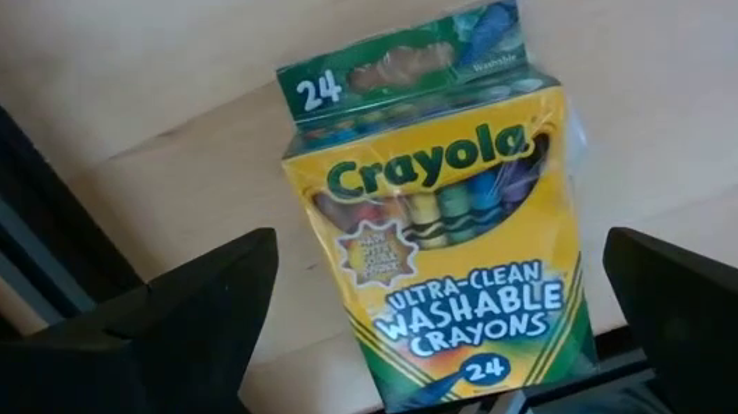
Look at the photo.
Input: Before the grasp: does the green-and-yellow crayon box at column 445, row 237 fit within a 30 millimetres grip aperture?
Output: No.
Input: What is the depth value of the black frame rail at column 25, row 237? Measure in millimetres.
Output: 142 millimetres.
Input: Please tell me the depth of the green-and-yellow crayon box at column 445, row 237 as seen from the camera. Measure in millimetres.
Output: 127 millimetres.
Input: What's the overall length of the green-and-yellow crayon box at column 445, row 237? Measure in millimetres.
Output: 119 millimetres.
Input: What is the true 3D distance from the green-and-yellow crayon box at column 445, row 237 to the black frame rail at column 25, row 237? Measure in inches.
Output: 5.2 inches.
